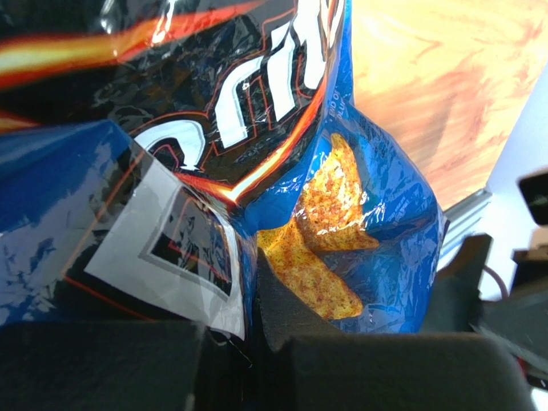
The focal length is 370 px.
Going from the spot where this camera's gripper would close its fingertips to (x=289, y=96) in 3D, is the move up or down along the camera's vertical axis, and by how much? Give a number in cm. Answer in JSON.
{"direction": "up", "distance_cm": 6.3}

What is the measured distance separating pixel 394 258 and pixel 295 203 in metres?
0.06

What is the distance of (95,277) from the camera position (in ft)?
0.20

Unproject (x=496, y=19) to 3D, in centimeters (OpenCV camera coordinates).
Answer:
(17.6, -14.8, 30.4)

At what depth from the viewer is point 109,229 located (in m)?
0.07

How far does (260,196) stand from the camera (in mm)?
157

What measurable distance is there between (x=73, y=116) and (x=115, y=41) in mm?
24

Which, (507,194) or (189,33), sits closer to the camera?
(189,33)

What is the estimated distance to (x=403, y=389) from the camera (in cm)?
3.1

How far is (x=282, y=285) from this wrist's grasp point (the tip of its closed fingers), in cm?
4.6

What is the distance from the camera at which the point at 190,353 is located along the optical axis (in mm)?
32

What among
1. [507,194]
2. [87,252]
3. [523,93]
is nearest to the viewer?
[87,252]

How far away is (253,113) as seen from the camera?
5.45 inches

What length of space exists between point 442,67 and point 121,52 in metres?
0.24

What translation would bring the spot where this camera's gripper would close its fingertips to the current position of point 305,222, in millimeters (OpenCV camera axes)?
(24, -13, 26)

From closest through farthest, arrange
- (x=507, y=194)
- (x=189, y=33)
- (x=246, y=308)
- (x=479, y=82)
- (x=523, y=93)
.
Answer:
(x=246, y=308), (x=189, y=33), (x=479, y=82), (x=523, y=93), (x=507, y=194)

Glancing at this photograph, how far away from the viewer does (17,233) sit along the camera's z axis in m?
0.06

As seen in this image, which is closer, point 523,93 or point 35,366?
point 35,366

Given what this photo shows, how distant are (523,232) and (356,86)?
1.809 ft

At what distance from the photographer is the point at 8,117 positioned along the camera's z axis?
0.304 feet

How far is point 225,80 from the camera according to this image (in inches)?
4.99

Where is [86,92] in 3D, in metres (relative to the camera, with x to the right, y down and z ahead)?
(-0.054, -0.032, 0.102)

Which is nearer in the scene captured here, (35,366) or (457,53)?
(35,366)

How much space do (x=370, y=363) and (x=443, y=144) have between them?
0.36 m

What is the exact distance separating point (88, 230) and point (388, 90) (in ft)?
0.70

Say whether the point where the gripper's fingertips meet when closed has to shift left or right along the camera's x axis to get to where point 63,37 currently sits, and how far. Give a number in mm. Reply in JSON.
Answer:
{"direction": "left", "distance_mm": 46}

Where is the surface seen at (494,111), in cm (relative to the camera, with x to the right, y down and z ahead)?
(23.8, -10.3, 41.6)
